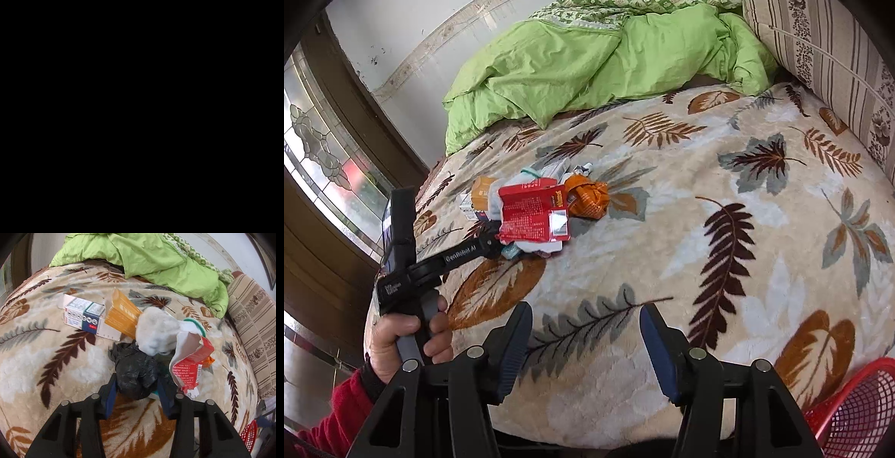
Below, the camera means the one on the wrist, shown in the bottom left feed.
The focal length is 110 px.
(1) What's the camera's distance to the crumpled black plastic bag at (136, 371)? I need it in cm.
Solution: 10.1
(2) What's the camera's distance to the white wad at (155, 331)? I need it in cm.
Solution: 10.8
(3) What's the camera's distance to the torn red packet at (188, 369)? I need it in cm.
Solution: 12.2
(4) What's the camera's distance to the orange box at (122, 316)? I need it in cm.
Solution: 12.6
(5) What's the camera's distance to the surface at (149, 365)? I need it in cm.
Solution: 10.8
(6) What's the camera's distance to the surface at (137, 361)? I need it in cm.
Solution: 10.8
